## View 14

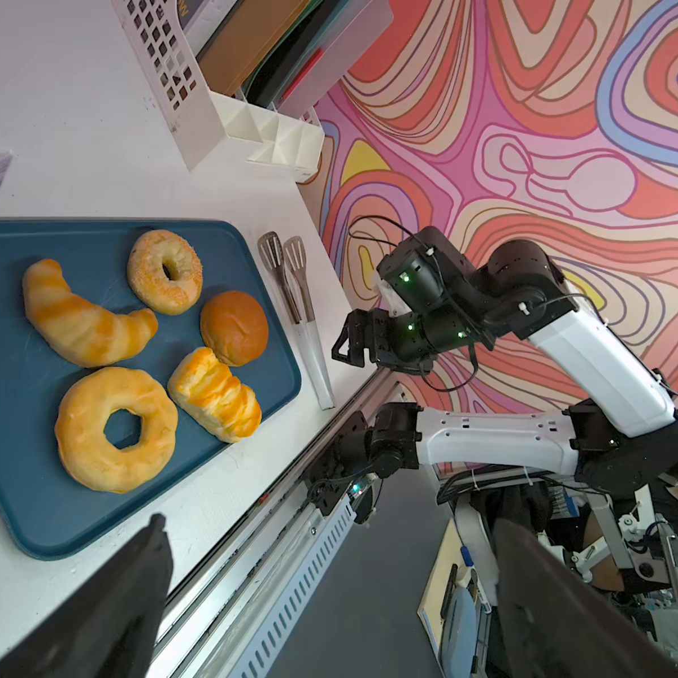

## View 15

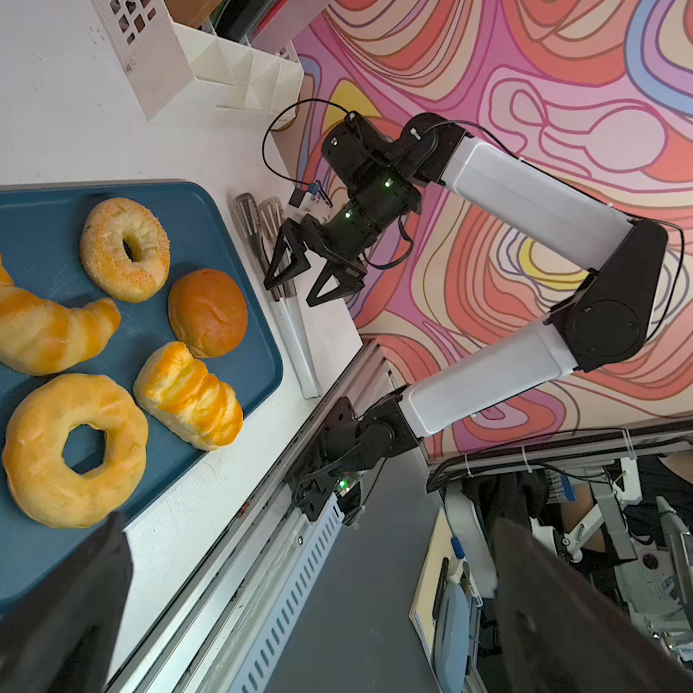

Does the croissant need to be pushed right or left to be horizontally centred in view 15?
right
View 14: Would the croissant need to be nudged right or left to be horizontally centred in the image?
right
